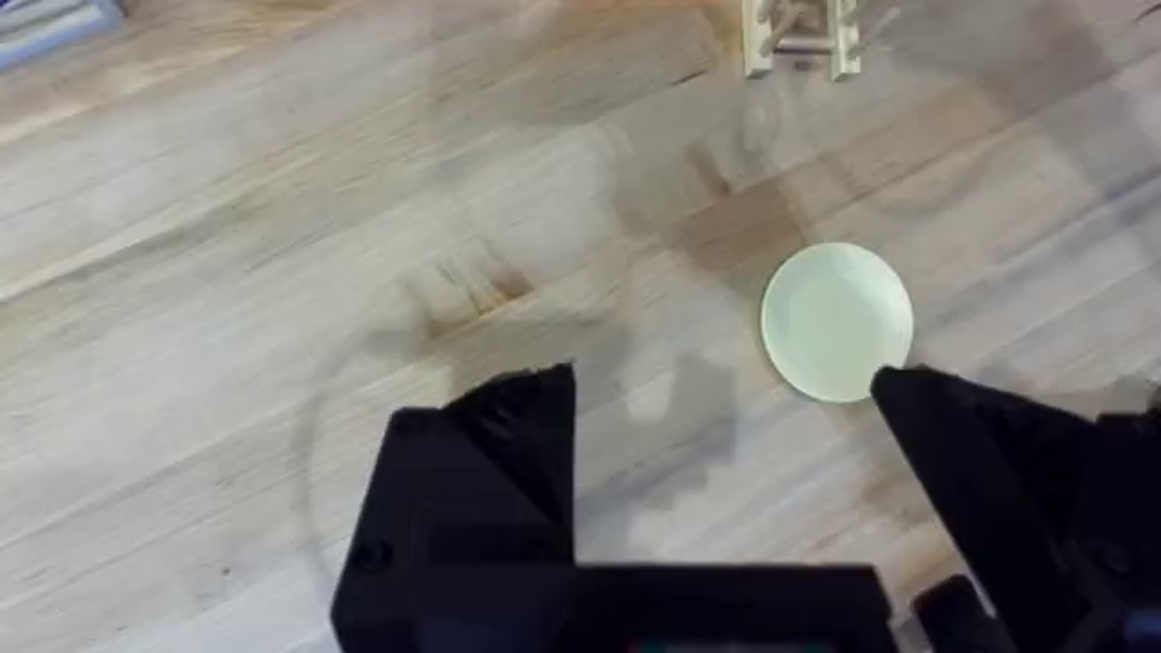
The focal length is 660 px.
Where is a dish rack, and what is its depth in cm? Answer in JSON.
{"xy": [800, 33], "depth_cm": 49.5}
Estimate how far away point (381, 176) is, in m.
0.45
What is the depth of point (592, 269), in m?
0.46
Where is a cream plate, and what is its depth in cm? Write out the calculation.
Position in the image: (837, 321)
Edges: (780, 376), (889, 267)
Span in pixels = sqrt((889 - 780)^2 + (376 - 267)^2) = 154 px
Real span ≈ 11.5 cm
Depth = focal length * real span / span in pixels = 660 * 11.5 / 154 = 49.3 cm
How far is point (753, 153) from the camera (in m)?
0.48
